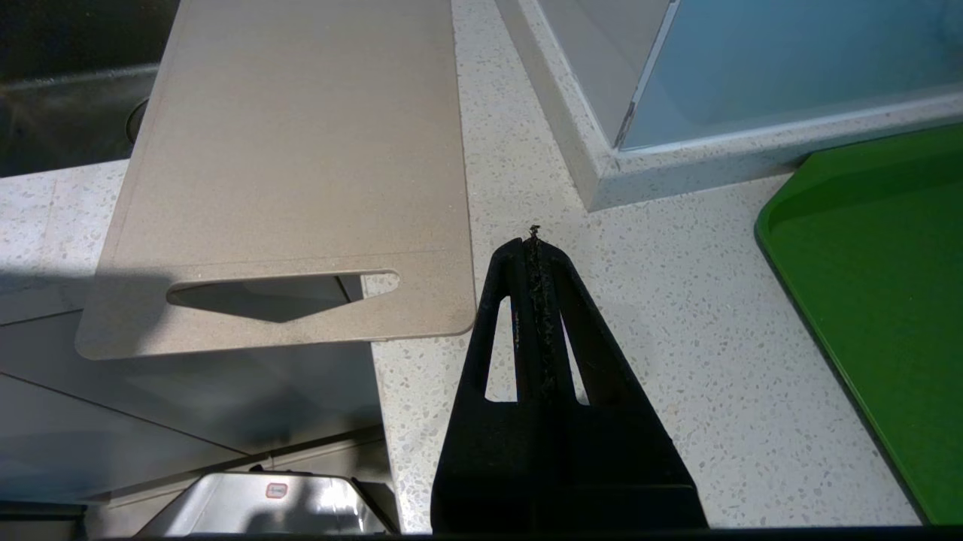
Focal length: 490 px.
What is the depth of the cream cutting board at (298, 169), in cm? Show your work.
Physical span ≈ 25.6 cm
Edge pixels: (123, 181), (463, 158)
Span in pixels = √((463 - 123)² + (181 - 158)²) = 341 px
Depth = focal length × physical span / span in pixels = 490 × 25.6 / 341 = 36.8 cm
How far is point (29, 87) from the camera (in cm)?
68.9
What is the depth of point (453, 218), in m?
0.355
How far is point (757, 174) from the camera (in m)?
0.381
